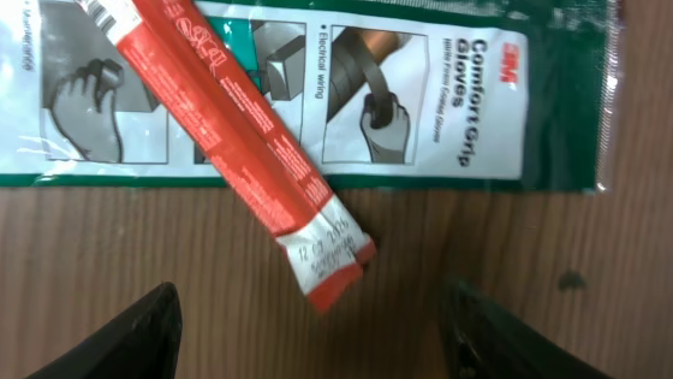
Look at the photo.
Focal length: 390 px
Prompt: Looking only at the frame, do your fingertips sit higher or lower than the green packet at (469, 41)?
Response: In the frame, the fingertips appear lower than the green packet at (469, 41).

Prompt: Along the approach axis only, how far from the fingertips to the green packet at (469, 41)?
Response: 8.7 centimetres in the pointing direction.

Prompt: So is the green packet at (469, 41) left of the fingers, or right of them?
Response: Hmm, right.

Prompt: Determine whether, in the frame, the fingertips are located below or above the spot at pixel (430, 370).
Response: In the frame, the fingertips are above the spot at pixel (430, 370).

